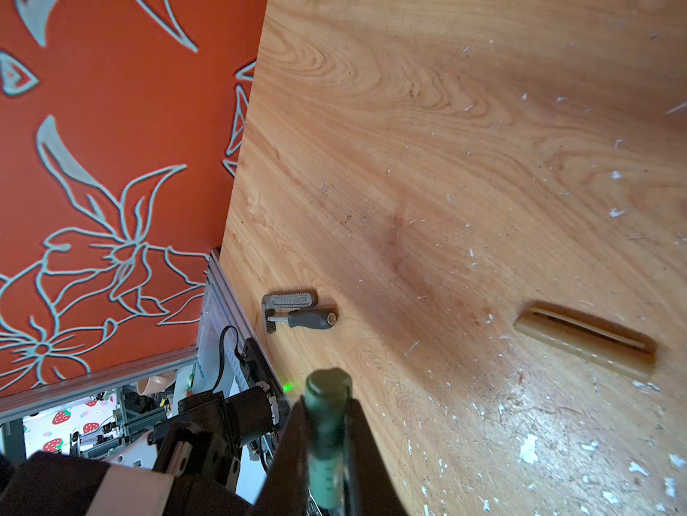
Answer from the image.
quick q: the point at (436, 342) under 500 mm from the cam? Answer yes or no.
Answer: Yes
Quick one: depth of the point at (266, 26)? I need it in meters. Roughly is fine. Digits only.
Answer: 0.37
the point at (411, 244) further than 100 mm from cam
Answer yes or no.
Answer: Yes
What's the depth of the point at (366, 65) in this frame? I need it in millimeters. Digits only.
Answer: 261
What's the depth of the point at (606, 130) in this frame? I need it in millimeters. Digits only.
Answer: 155
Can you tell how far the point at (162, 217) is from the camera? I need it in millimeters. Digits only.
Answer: 494
